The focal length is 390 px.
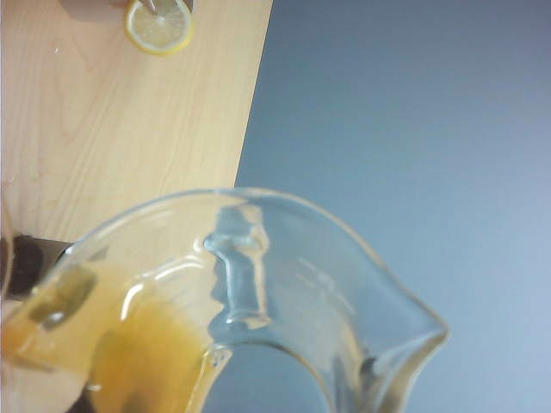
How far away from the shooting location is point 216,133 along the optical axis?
0.627m

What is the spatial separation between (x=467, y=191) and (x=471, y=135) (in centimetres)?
9.9

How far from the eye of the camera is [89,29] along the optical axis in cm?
36.0

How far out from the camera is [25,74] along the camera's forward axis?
0.302 meters

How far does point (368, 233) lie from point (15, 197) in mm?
498

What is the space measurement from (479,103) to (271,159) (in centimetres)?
37.5

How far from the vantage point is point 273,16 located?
0.814 m

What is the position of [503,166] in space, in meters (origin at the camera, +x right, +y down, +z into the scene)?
(0.370, -0.064, 0.654)

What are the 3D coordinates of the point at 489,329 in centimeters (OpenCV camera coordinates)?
(32.3, 19.2, 60.8)

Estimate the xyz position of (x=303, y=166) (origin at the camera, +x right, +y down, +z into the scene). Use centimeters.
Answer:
(4.1, -6.9, 70.0)

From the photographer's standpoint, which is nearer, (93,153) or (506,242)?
(93,153)

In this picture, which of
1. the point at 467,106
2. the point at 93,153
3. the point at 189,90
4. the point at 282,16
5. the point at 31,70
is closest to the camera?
the point at 31,70

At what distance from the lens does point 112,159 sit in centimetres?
40.6

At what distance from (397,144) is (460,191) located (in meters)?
0.130

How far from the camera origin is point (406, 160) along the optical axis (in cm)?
67.3

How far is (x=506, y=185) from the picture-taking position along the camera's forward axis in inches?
25.43

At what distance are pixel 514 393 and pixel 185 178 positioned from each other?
0.570m

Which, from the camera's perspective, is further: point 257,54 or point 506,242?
point 257,54

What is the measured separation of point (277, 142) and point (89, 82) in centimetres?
40.0

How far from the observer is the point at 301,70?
760 millimetres

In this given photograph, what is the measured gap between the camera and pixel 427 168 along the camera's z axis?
66.3 cm

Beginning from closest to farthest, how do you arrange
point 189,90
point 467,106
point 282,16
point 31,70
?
point 31,70 < point 189,90 < point 467,106 < point 282,16

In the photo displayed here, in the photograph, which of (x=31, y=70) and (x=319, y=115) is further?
(x=319, y=115)
